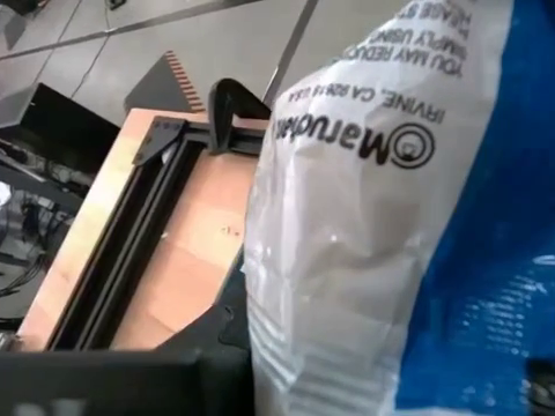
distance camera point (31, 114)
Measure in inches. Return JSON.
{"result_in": 79.1}
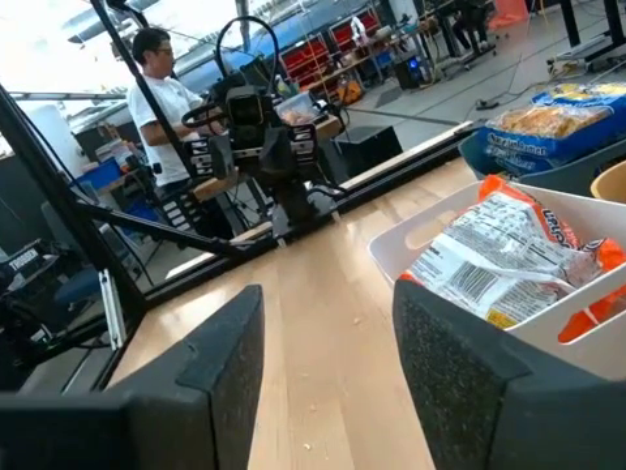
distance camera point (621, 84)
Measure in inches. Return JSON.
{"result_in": 16.5}
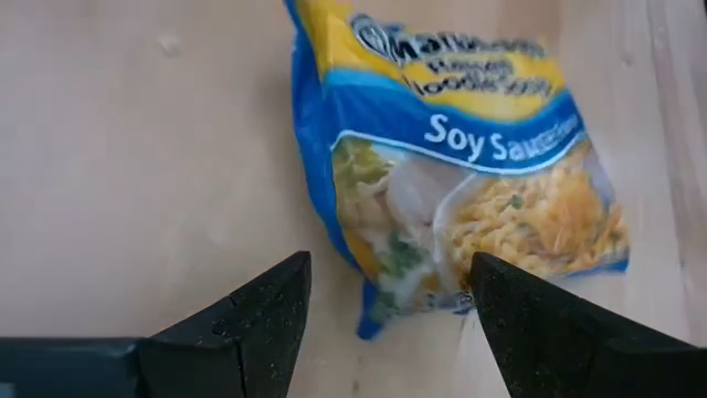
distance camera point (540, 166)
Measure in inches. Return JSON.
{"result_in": 4.9}
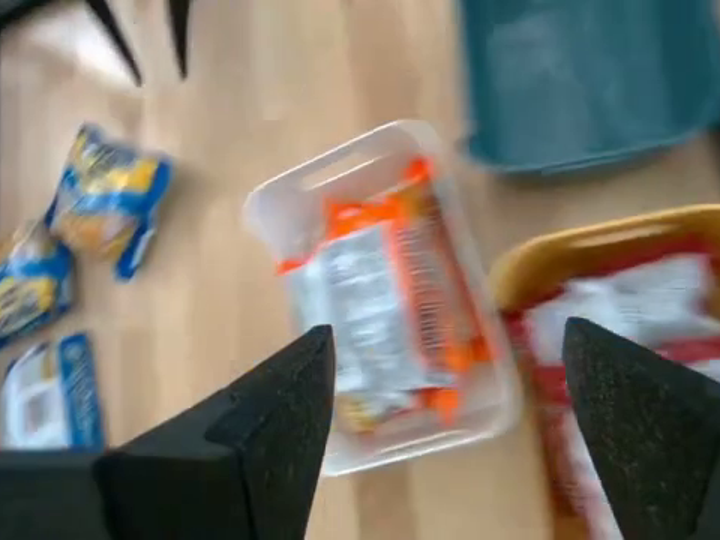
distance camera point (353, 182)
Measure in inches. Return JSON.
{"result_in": 13.6}
